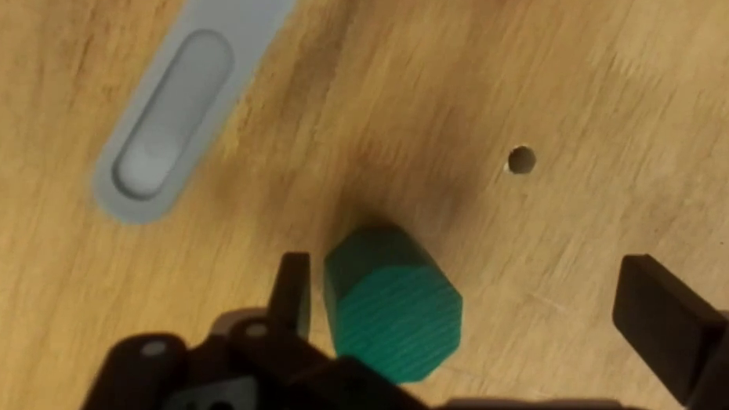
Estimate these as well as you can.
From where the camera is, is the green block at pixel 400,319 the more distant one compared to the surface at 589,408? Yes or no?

Yes.

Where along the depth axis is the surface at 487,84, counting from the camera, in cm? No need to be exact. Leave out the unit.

19

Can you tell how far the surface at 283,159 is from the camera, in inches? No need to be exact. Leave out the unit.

7

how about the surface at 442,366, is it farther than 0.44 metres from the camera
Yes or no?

No.

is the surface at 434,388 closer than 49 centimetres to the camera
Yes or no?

Yes.

